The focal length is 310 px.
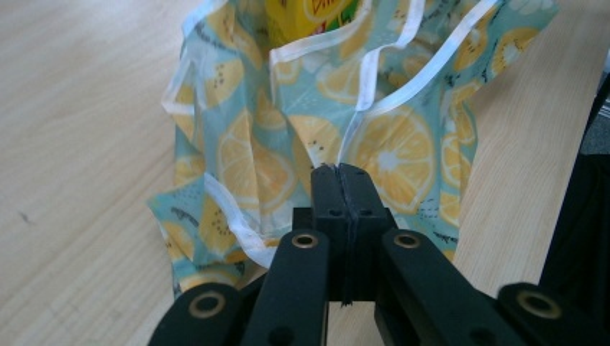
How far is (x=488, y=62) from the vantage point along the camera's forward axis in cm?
20.8

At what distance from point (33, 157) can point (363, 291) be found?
0.273 m

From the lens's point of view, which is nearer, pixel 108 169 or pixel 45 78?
pixel 108 169

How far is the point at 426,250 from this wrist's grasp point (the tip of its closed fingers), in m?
0.047

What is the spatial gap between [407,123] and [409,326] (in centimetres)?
12.8

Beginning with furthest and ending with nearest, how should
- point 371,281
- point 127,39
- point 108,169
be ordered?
point 127,39
point 108,169
point 371,281

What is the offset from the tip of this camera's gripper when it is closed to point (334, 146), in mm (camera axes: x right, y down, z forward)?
(5, -20, 47)

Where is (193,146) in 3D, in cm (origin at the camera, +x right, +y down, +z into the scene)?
(-7.6, -1.8, 21.5)

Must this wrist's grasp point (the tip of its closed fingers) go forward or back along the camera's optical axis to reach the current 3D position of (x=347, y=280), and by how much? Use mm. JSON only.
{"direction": "back", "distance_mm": 28}

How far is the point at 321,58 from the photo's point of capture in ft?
0.577

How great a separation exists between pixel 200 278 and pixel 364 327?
0.098 m

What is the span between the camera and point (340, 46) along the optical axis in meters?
0.179

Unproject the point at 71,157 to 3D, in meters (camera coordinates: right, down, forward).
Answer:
(-0.178, -0.011, 0.236)

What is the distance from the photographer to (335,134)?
0.529 feet

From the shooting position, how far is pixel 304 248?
7.1 cm

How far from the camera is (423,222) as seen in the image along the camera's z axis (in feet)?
0.557

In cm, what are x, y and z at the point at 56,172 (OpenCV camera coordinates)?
(-18.4, 0.0, 23.0)

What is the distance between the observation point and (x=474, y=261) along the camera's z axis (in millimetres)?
197

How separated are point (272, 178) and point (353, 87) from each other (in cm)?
6.6

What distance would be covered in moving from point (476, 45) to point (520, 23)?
33 mm

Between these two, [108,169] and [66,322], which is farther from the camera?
[108,169]

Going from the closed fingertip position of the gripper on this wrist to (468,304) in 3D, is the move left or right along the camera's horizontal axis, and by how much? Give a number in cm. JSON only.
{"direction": "right", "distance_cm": 1.8}

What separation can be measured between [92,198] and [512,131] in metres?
0.323

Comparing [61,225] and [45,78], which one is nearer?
[61,225]

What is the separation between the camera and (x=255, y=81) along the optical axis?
178 millimetres

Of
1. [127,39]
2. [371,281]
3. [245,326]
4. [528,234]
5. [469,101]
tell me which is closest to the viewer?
[245,326]

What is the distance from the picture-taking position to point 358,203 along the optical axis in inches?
3.49
